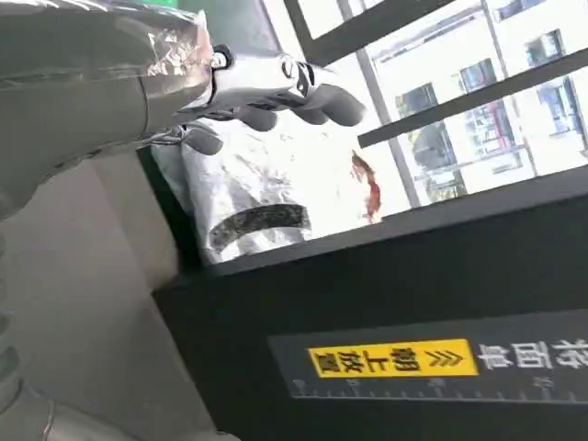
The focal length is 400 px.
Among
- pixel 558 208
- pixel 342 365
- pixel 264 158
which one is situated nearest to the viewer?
pixel 558 208

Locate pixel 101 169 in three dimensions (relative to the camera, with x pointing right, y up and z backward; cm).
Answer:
(-13.9, 3.7, -27.7)

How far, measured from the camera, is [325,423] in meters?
0.25

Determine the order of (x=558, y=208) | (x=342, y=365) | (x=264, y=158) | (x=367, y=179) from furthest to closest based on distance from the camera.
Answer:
(x=367, y=179) → (x=264, y=158) → (x=342, y=365) → (x=558, y=208)

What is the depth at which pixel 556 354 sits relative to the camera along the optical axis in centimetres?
17.4

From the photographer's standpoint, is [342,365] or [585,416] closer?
[585,416]

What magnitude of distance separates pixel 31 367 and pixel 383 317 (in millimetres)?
192

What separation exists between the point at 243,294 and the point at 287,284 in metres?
0.03

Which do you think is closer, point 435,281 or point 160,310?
point 435,281

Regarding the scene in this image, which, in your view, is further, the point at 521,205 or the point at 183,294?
the point at 183,294

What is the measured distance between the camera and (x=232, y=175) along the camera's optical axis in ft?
1.11

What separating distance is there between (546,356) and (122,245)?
25.7 centimetres

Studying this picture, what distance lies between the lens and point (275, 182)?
0.36 metres

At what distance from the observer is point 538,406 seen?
7.29 inches

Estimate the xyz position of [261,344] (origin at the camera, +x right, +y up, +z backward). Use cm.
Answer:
(-2.1, -8.0, -25.2)

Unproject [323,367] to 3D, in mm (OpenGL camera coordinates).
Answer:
(18, -88, -235)

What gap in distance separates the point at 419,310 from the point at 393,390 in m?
0.05

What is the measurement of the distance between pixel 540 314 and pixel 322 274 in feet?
0.33

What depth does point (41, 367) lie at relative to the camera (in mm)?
210

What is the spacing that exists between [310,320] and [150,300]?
0.423 ft

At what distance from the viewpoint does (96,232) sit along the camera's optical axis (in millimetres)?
261

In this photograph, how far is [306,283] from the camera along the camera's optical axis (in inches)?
8.74

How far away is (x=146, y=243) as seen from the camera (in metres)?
0.29
